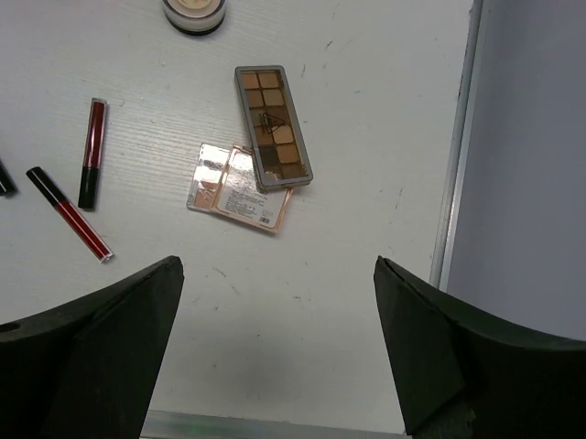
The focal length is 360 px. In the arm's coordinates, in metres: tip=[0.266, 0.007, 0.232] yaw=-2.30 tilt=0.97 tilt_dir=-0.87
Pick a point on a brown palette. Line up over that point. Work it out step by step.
Brown palette: pixel (273, 126)
Going straight down, the gripper lands at: (243, 255)
Error right in the image ≈ 0.025 m
Error up in the image ≈ 0.125 m
Image right, in the arm's axes = (cos(yaw), sin(yaw)) = (cos(-2.30), sin(-2.30)) = (-0.666, -0.746)
Image up, in the arm's axes = (-sin(yaw), cos(yaw)) = (0.746, -0.666)
Move = error right × image right + error up × image up = 0.025 × (-0.666, -0.746) + 0.125 × (0.746, -0.666) = (0.077, -0.102) m
Target = tip + move = (0.266, 0.007) + (0.077, -0.102) = (0.343, -0.095) m
Length of the move = √(0.077² + (-0.102)²) = 0.128 m
Lined up already (within 0.02 m)? 0.128 ≥ 0.02, so no
